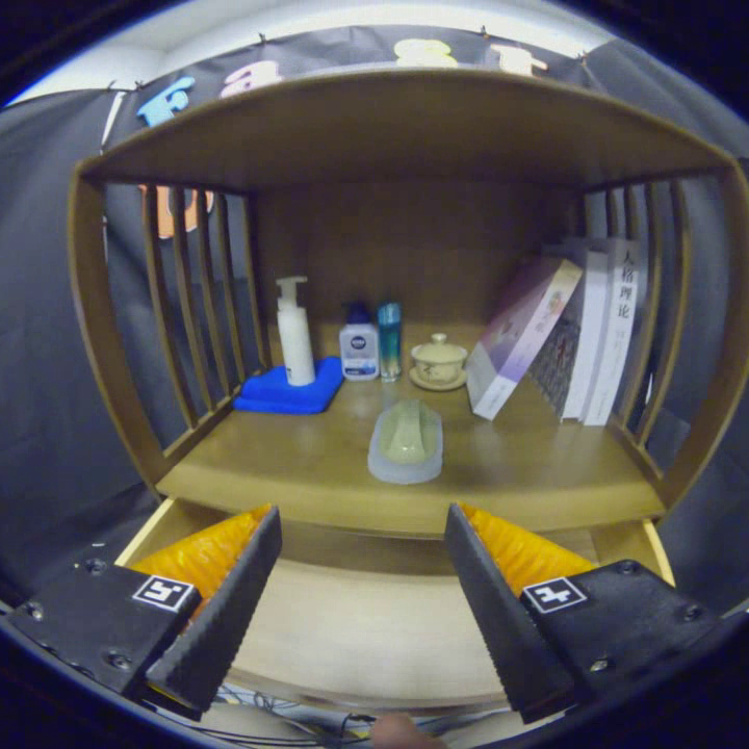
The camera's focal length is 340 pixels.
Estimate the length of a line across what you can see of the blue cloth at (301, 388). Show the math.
Real size ~ 16.6 cm
Opposite edges: (234, 401), (342, 381)
Size in pixels = sqrt((342 - 234)**2 + (401 - 381)**2) = 110 px
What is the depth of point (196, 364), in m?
0.387
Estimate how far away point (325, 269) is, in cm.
50.8
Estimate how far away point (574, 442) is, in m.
0.340
